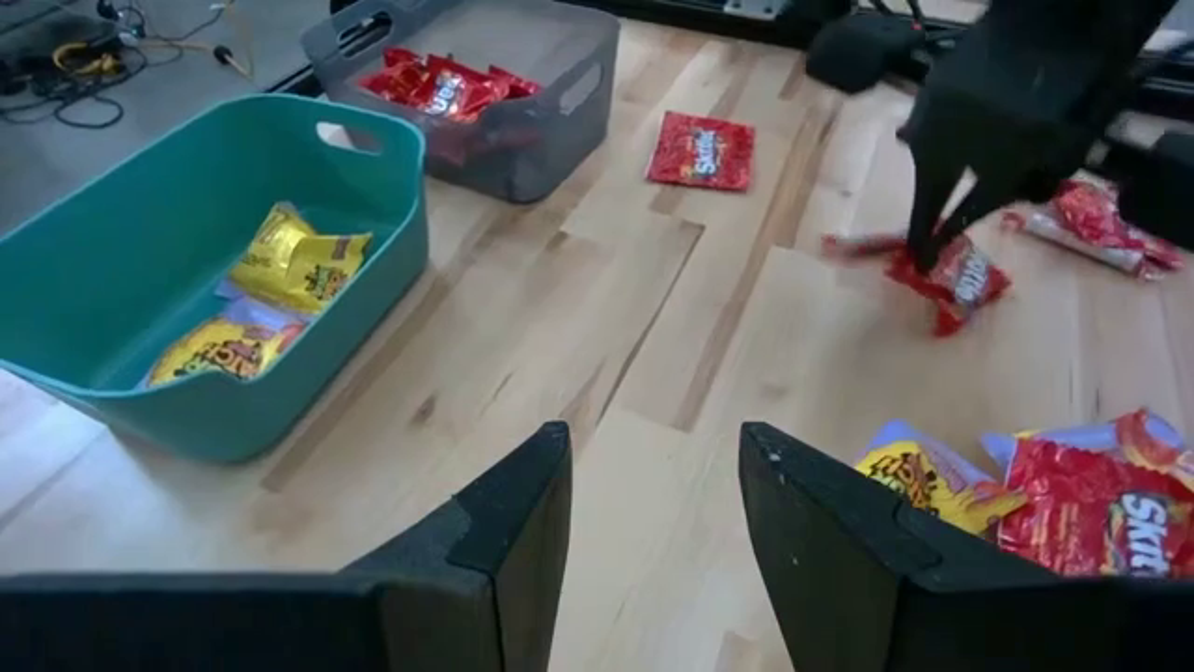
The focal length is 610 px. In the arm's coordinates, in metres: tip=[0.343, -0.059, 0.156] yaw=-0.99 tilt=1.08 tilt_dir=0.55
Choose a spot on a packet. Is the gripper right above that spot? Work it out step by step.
Packet: pixel (963, 280)
Spot straight below the gripper: below the picture
Gap right in the picture ~ 0.208 m
Gap up in the picture ~ 0.203 m
Picture right, in the arm's axes = (cos(yaw), sin(yaw)) = (cos(-0.99), sin(-0.99)) = (0.549, -0.836)
Picture up, in the arm's axes = (-sin(yaw), cos(yaw)) = (0.836, 0.549)
Move = gap right * picture right + gap up * picture up = 0.208 * (0.549, -0.836) + 0.203 * (0.836, 0.549) = (0.284, -0.062) m
Goal = tip + move = (0.343, -0.059) + (0.284, -0.062) = (0.627, -0.121) m
Length of the move = sqrt(0.284**2 + (-0.062)**2) = 0.291 m
Lined up (within 0.02 m)? 0.291 >= 0.02, so no
